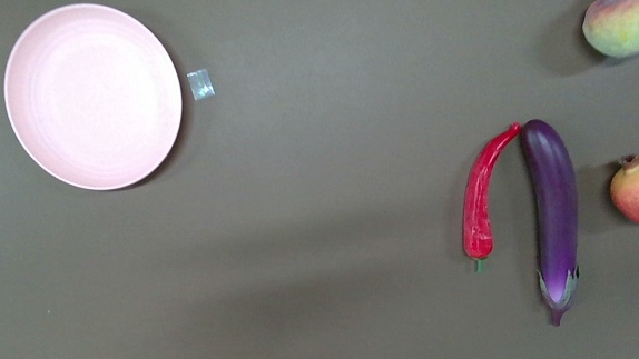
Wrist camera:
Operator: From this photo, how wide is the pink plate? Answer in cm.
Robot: 19.2
